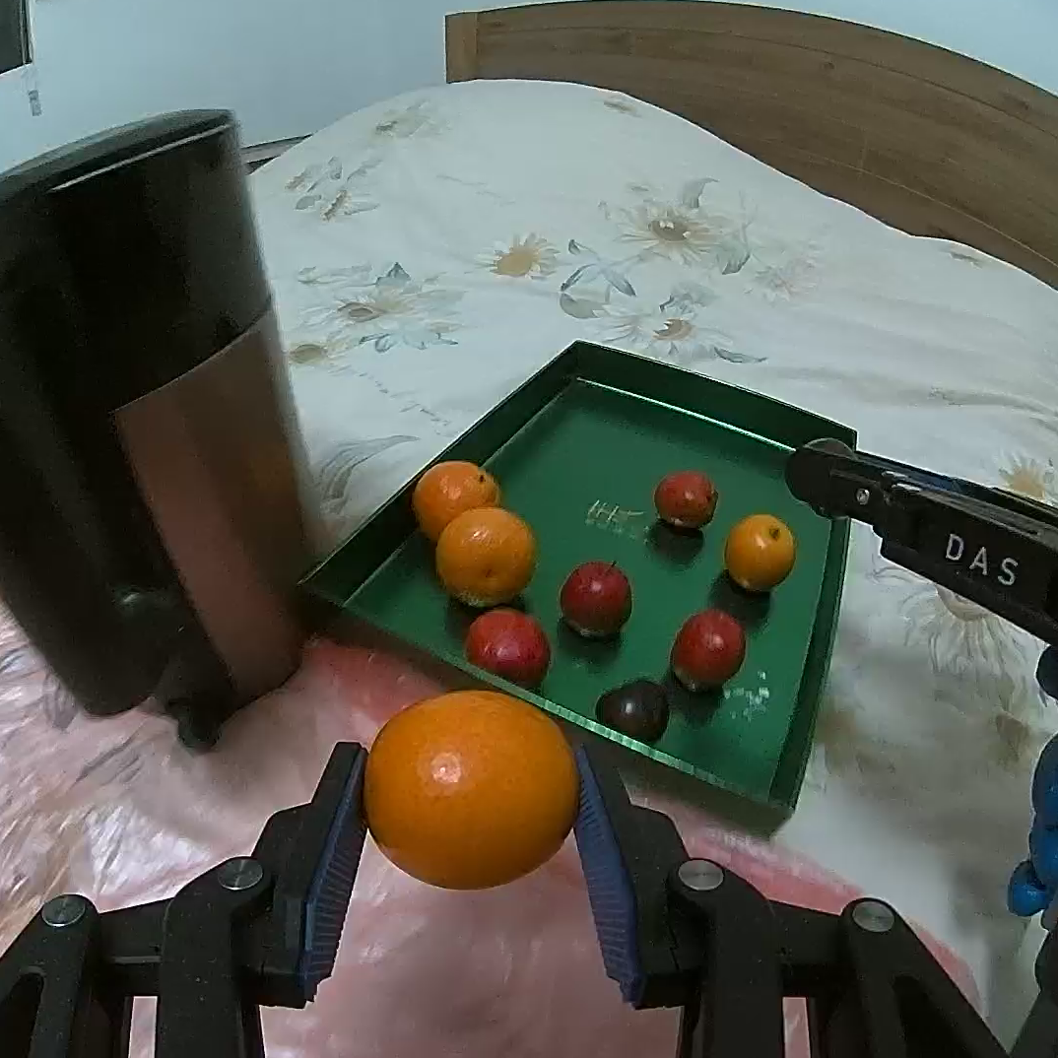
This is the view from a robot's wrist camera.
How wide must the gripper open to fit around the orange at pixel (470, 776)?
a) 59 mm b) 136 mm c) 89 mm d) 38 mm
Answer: d
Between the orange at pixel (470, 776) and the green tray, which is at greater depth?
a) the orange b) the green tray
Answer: b
